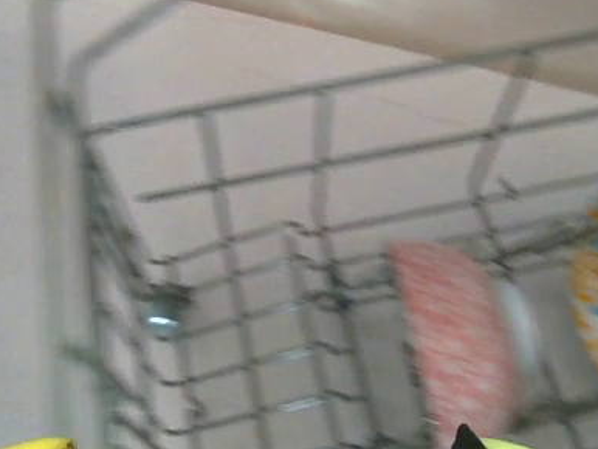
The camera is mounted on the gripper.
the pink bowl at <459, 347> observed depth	25.7 cm
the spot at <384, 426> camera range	36.6 cm
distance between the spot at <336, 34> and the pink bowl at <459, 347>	37.5 cm
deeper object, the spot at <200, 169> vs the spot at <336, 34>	the spot at <336, 34>
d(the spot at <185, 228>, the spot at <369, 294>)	14.6 cm
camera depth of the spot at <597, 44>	49.3 cm
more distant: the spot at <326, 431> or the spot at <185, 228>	the spot at <185, 228>
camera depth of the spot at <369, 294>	41.5 cm
